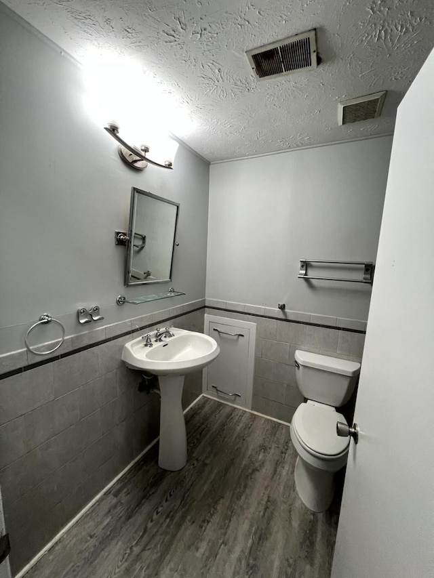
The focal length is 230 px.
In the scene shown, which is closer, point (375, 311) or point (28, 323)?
point (375, 311)

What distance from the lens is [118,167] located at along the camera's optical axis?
4.19 feet

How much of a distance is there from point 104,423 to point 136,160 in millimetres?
1546

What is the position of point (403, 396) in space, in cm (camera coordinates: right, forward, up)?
(37, 45, -21)

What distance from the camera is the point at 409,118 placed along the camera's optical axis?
581mm

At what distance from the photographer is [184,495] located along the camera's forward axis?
4.58ft

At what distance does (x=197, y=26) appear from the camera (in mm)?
843

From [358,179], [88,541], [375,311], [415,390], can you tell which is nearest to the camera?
[415,390]

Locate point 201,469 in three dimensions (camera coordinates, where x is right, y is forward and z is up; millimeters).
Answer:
(-108, 1557, -1233)

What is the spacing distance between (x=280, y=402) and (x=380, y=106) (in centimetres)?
214

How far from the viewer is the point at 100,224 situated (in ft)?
4.00

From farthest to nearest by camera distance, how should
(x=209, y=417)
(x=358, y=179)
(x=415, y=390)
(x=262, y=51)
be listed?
(x=209, y=417)
(x=358, y=179)
(x=262, y=51)
(x=415, y=390)

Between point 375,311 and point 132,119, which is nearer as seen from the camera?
point 375,311

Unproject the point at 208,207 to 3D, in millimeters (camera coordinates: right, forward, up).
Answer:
(-80, 2150, 772)

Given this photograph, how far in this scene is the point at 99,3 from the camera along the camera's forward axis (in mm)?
774

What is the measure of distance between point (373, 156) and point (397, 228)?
1339 millimetres

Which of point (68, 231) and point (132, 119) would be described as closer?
point (68, 231)

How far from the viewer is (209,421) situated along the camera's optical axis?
6.56 ft

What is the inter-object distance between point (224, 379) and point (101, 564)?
1.37m

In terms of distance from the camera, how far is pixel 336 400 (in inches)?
63.3

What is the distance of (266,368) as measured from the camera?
2021 mm

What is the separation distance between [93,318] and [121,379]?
1.51 ft

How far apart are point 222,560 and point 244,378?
1.16 m
